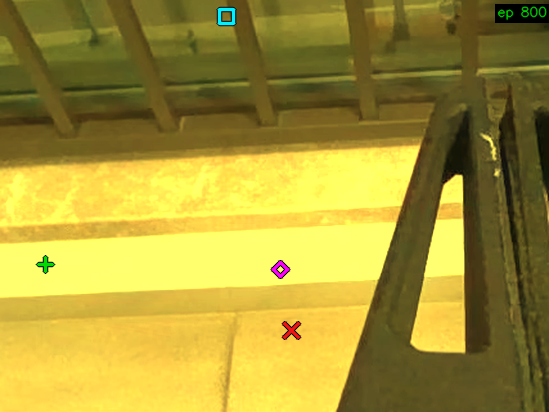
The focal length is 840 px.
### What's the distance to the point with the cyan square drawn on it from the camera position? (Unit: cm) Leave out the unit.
93.1

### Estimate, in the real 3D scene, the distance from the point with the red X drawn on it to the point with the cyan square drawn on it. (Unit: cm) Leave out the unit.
50.0

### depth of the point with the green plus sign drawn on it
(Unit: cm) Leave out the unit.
122.7

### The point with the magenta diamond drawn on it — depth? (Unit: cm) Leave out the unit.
118.8

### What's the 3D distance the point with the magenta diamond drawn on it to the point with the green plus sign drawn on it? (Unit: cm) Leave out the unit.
32.1

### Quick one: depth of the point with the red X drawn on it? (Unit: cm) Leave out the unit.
123.9

